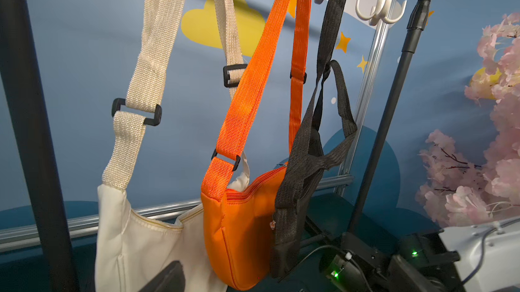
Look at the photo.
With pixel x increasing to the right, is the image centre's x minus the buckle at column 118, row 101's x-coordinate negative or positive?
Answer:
Positive
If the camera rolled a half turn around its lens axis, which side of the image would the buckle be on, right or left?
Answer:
Right
